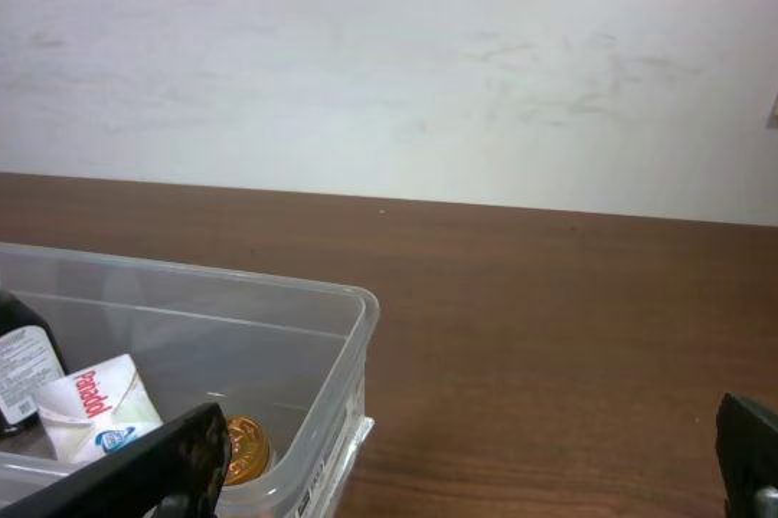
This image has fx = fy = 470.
Query: How far is the dark bottle at pixel 30,366 from the end effector fingertips? Reply in plain English.
Result: The straight-line distance between the gripper tips and the dark bottle at pixel 30,366 is 30.9 cm.
Query: Based on the hand-eye camera, up or down to aim at the gold lid at pixel 254,452? Reply in plain English.
Result: Seen from the hand camera, aiming at the gold lid at pixel 254,452 calls for a shift down.
Query: Determine the left-right offset of the gold lid at pixel 254,452 from the fingertips. Reply in plain English.
Result: The left/right displacement of the gold lid at pixel 254,452 relative to the tool tip is 10.0 cm left.
Query: I'd like the distance from the camera to the gold lid at pixel 254,452. Reply in plain English.
Result: The distance between the camera and the gold lid at pixel 254,452 comes out to 23.2 cm.
Query: Sideways distance, fingertips to the container at pixel 248,340? Reply in plain English.
Result: The TCP must translate sideways to align with the container at pixel 248,340, by 12.6 cm left.
Query: In the direction the fingers point, how far is the container at pixel 248,340 ahead of the jaws? Reply in plain English.
Result: Depth-wise, along the approach, the container at pixel 248,340 lies in front of the fingers by 16.5 cm.
